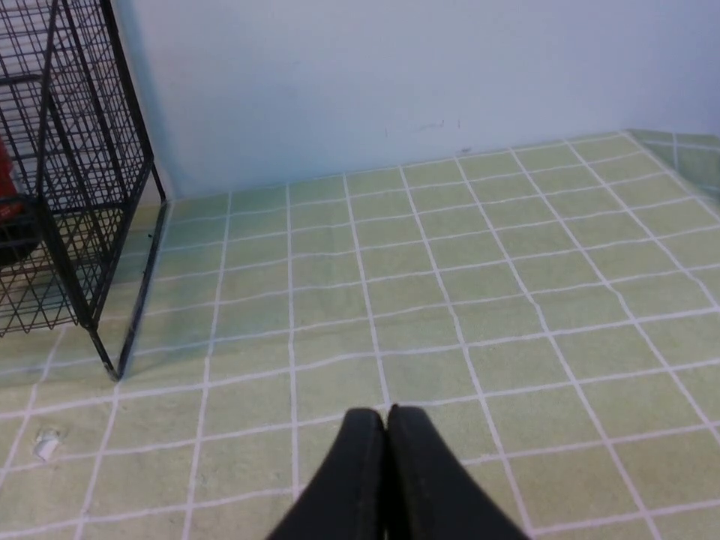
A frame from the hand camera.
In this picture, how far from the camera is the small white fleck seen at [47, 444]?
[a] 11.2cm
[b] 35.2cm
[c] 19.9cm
b
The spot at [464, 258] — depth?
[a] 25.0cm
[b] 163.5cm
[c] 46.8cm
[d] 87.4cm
c
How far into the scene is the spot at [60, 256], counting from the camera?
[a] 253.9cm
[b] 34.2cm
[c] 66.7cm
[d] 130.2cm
b
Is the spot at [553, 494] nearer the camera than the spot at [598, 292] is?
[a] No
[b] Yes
b
